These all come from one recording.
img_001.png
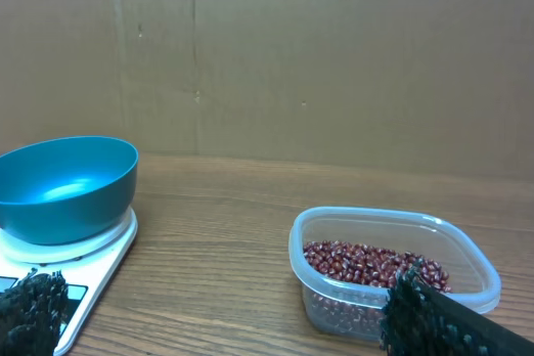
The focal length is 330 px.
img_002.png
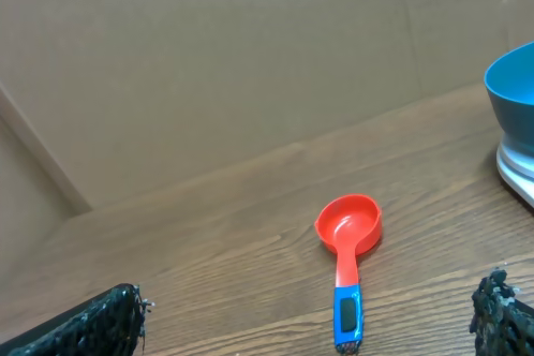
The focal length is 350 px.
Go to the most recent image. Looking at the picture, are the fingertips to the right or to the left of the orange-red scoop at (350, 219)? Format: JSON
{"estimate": "left"}

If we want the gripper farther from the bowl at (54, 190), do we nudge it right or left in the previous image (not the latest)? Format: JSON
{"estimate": "right"}

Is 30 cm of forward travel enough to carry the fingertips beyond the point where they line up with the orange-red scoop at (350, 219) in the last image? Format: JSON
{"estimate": true}

